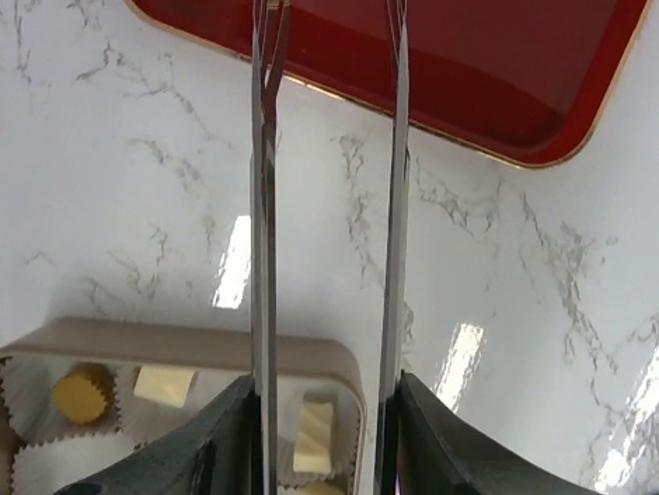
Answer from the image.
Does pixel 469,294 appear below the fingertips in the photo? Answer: No.
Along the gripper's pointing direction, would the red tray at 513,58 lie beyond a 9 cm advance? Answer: yes
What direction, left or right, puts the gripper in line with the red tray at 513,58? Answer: Right, no doubt.
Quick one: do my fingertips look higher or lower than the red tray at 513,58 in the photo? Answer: The fingertips are lower in the photo.
